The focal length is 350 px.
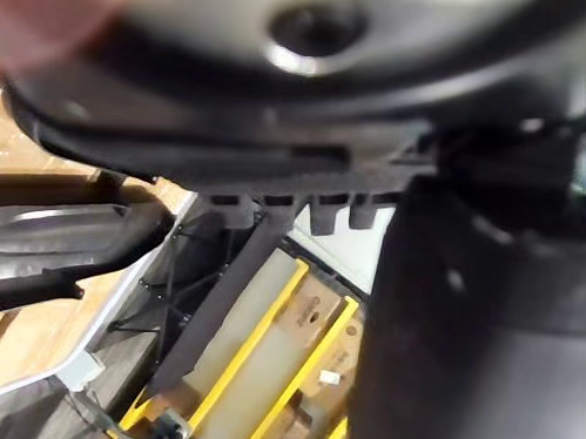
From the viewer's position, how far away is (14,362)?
0.47 metres

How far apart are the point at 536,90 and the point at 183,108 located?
0.05 meters

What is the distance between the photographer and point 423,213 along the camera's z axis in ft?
0.17

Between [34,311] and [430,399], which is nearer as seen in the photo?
[430,399]

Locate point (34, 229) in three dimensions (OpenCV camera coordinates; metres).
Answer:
(-0.260, 0.011, 0.356)

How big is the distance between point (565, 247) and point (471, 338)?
0.62 inches

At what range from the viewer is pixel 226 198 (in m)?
0.09

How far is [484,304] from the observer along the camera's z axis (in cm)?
4.4

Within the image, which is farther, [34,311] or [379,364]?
[34,311]

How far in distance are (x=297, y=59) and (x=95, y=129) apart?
0.105 feet

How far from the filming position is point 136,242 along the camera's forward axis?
1.711ft

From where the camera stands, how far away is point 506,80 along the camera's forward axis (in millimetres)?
47

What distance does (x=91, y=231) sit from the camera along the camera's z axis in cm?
42.5

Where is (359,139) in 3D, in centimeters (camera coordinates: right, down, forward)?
(1.0, -1.2, 5.4)

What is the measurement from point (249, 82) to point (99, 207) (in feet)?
1.40

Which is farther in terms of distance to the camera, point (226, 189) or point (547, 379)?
point (226, 189)

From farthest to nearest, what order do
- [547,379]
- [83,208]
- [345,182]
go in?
[83,208], [345,182], [547,379]

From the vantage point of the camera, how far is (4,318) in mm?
415

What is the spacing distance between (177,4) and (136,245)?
20.94 inches

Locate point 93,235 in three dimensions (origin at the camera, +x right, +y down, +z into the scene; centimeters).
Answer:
(-24.5, 2.1, 43.3)

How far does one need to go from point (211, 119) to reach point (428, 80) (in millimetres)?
30

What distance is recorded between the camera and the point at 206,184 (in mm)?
71

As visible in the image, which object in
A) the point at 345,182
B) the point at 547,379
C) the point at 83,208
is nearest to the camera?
the point at 547,379
